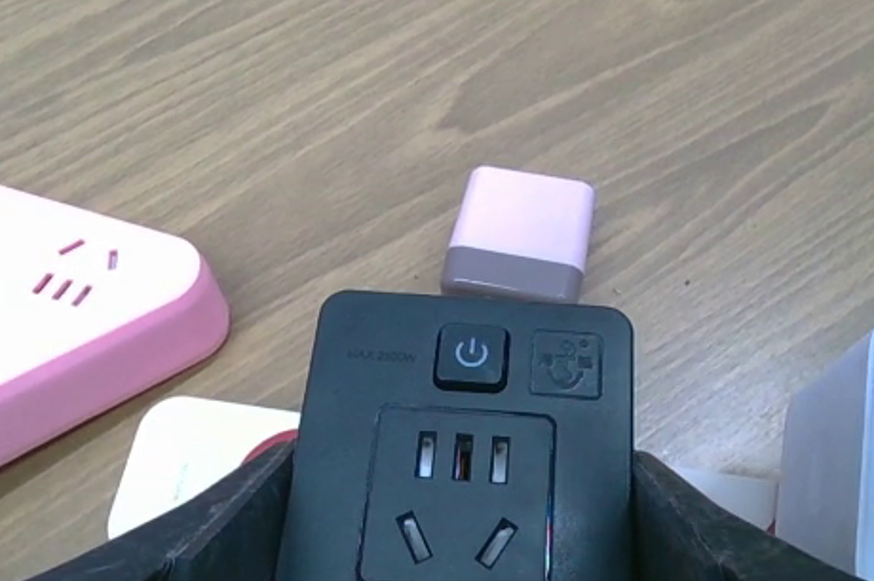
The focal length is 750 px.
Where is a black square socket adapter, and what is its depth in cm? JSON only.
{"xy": [460, 494], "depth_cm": 12.5}
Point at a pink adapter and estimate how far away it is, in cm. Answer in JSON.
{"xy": [33, 312], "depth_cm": 20.3}
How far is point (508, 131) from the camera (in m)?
0.266
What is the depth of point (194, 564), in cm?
9.1
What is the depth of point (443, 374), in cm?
12.8
